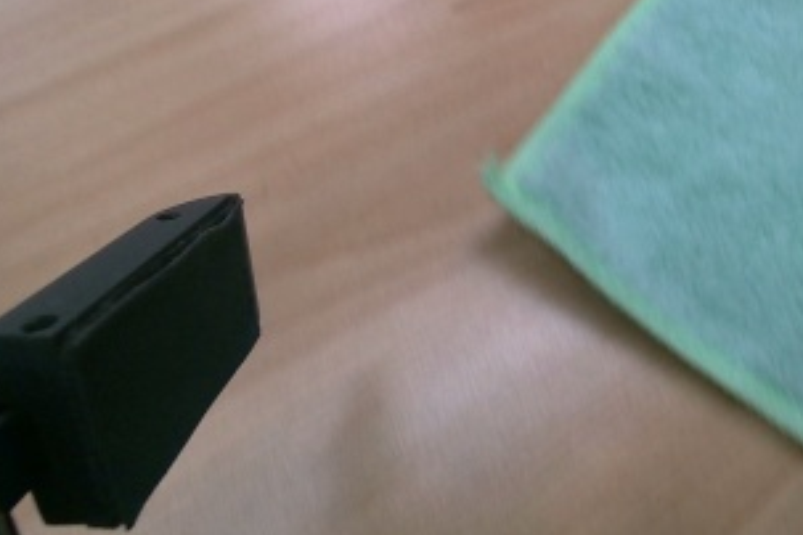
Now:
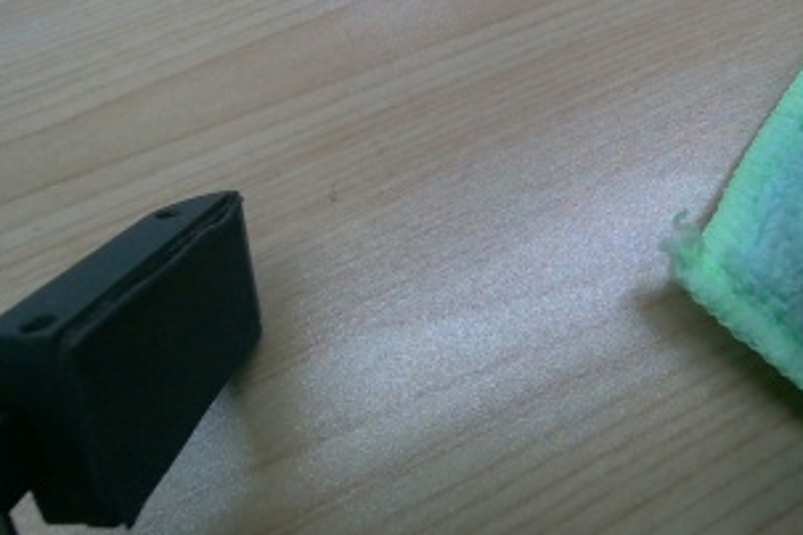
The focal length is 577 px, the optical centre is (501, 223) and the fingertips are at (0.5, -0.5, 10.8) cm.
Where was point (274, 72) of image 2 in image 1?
[224, 113]
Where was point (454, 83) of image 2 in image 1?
[346, 112]
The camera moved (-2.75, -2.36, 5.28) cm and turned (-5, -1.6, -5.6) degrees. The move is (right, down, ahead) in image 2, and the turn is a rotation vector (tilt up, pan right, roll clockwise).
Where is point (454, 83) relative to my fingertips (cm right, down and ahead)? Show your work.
Same point in image 1: (346, 112)
Lens distortion: small
Corrected for the turn = (346, 112) rotated by (5, 1.6, 5.6) degrees = (374, 46)
Parallax in x = 374 - 454 = -80 px
Pixels from centre = 374 - 501 = -127 px
Depth = (focal length * move right - pixels from centre * move ahead) / parallax = (577 * (-2.75) - (-127) * 5.28) / (-80) = (-1586.75 - (-670.56)) / (-80) = -916.19 / (-80) = 11.5 cm
Right of the camera = (x - centre x) * depth / focal length = (454 - 501) * 11.5 / 577 = -0.9 cm
Down from the camera = (y - centre y) * depth / focal length = (83 - 223) * 11.5 / 577 = -2.8 cm
Offset = (right, down, depth) - fingertips = (-0.9, -2.8, 11.5) - (0.5, -0.5, 10.8) = (-1.4, -2.3, 0.7) cm
Between the fingers? no
